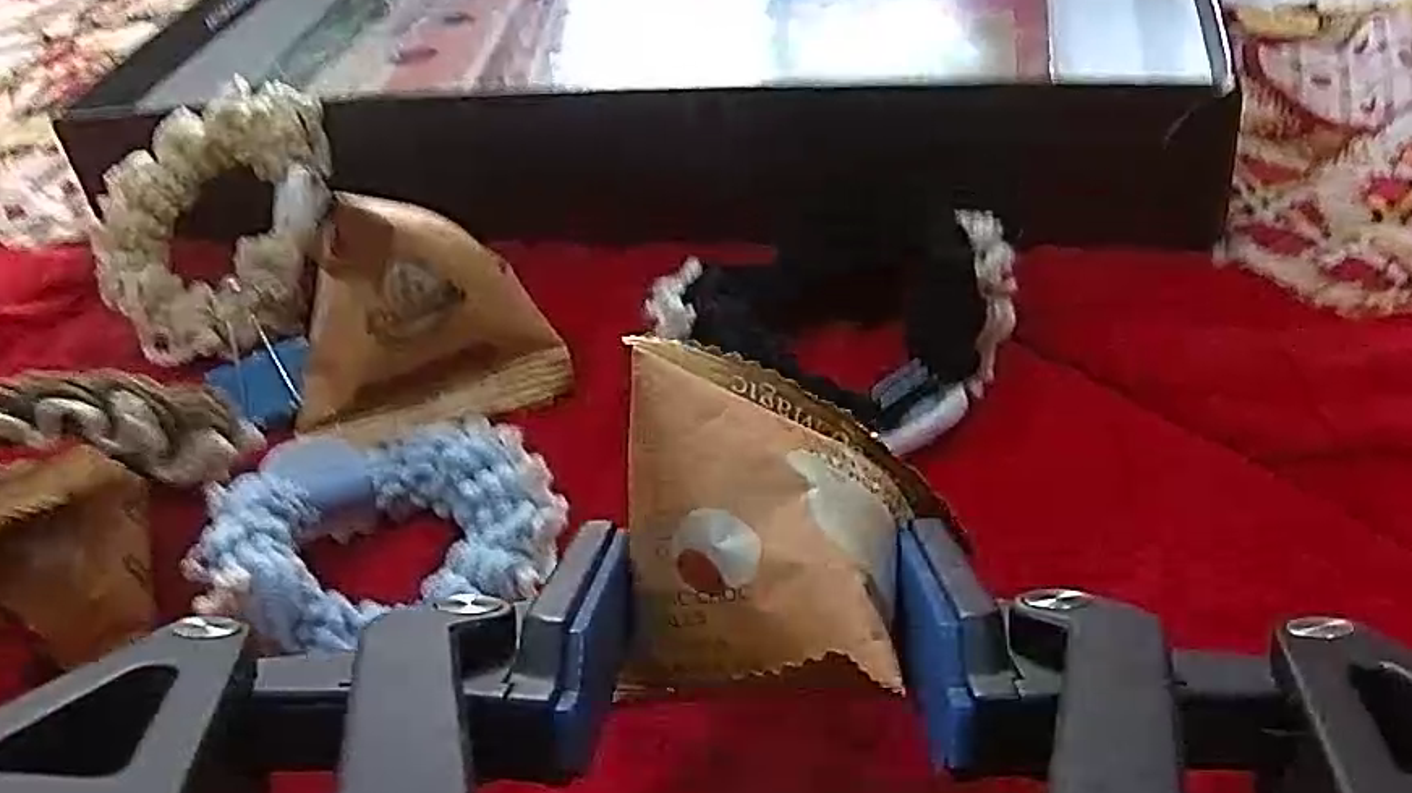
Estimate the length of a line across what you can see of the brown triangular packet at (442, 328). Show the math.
True span ~ 5.4 cm
Opposite edges: (313, 312), (564, 344)
Span in pixels = sqrt((564 - 313)**2 + (344 - 312)**2) = 253 px
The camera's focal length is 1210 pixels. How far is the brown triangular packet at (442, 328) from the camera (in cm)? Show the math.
Depth = focal length * true span / span in pixels = 1210 * 5.4 / 253 = 25.8 cm
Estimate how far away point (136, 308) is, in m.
0.264
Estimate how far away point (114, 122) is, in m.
0.305
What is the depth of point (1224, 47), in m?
0.251
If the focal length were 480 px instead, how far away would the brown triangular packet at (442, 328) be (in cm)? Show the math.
Depth = focal length * true span / span in pixels = 480 * 5.4 / 253 = 10.2 cm
